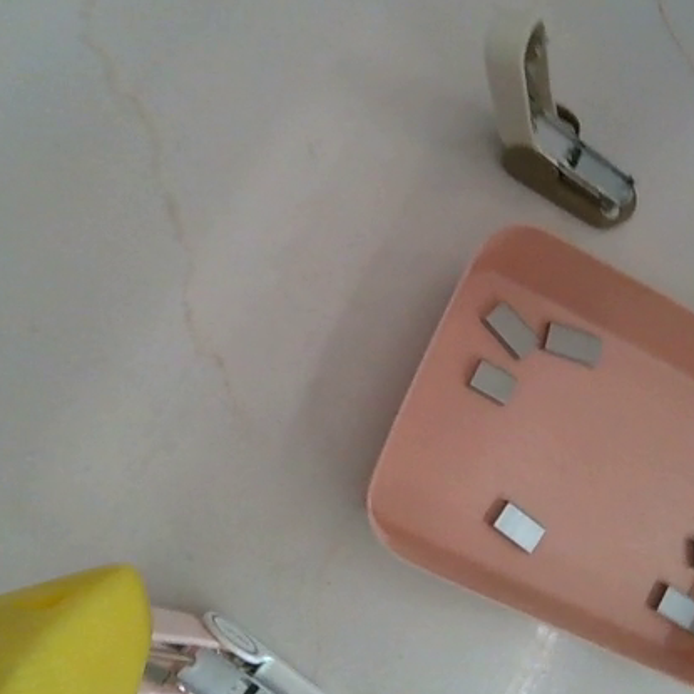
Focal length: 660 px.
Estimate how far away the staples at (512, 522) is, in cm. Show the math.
Actual size ≈ 2.1 cm
Opposite edges: (498, 512), (539, 542)
Size in the image = √((539 − 498)² + (542 − 512)²) = 51 px
Depth = focal length × actual size / size in the image = 660 × 2.1 / 51 = 27.2 cm
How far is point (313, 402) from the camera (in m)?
0.262
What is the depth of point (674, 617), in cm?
28.0
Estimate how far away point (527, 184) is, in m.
0.294
